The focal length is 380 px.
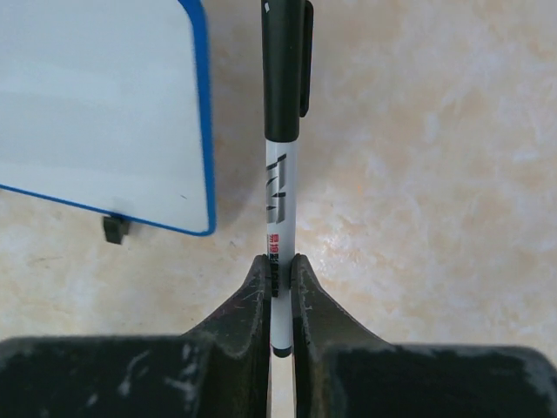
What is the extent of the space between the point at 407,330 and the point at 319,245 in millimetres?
116

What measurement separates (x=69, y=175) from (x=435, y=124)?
0.953 ft

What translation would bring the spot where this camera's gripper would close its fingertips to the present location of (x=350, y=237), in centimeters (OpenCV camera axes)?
(6.1, 0.4, 18.4)

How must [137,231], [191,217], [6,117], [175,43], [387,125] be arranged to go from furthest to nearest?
[137,231], [387,125], [191,217], [6,117], [175,43]

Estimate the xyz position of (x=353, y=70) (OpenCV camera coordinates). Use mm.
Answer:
(63, -116, 313)

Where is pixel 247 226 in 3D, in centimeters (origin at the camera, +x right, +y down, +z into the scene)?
(-2.7, 1.6, 33.5)

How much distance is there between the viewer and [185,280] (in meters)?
0.344

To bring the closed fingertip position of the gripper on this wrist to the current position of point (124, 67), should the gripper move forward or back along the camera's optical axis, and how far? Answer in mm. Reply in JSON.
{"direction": "forward", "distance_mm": 26}

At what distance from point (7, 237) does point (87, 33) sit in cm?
26.4

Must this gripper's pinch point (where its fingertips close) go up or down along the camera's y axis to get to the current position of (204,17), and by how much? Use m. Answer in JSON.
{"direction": "up", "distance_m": 0.095}

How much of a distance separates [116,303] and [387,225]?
10.11 inches

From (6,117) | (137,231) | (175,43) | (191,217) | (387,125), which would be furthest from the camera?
(137,231)

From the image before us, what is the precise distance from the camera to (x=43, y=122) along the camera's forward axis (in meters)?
0.224

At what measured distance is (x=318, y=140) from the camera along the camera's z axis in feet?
1.056

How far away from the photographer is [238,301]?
0.095 m

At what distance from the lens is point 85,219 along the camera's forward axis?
0.341 meters

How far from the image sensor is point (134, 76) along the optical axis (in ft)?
0.582

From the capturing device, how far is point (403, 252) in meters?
0.333

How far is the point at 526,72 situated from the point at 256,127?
234mm

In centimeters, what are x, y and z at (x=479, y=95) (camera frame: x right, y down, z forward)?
(17.2, -9.7, 31.1)

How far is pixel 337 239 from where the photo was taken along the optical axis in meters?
0.333

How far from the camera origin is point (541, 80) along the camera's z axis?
30.7cm

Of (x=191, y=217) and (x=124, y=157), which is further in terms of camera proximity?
(x=191, y=217)

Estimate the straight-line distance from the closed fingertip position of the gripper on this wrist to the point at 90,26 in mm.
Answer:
127

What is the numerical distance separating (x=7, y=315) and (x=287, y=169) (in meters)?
0.364

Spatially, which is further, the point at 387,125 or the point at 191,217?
the point at 387,125

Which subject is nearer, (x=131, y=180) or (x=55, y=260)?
(x=131, y=180)
